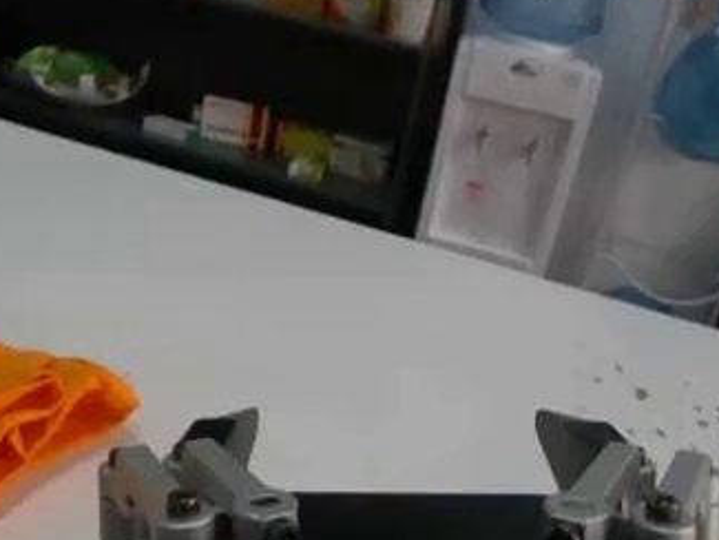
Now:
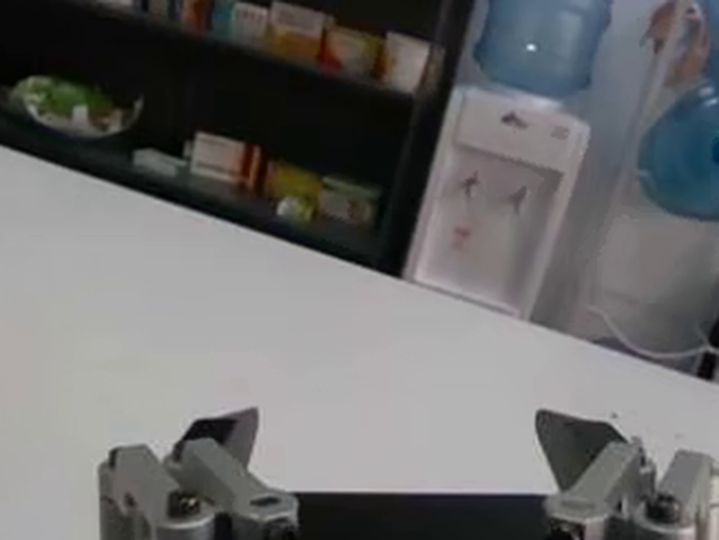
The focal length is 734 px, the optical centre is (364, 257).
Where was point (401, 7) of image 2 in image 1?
out of view
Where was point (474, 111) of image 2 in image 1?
[483, 62]
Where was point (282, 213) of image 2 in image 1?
[293, 174]
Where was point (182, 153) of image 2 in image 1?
[191, 118]
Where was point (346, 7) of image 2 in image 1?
out of view
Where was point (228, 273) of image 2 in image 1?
[229, 238]
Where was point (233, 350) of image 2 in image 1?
[232, 316]
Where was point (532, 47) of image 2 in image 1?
out of view
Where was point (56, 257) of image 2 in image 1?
[55, 230]
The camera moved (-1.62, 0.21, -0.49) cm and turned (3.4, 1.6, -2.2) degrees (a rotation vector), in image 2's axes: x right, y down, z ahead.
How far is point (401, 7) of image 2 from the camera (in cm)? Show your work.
Match in image 1: out of view, so can't triangulate
Depth ~ 181.9 cm
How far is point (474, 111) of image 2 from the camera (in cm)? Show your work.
Match in image 1: (483, 62)
Lens distortion: small
Without the rotation = (483, 62) rotated by (-3.4, -1.6, 2.2) degrees = (467, 113)
Shift in x = 467 - 474 = -7 px, too small to triangulate
Depth ~ 149.4 cm
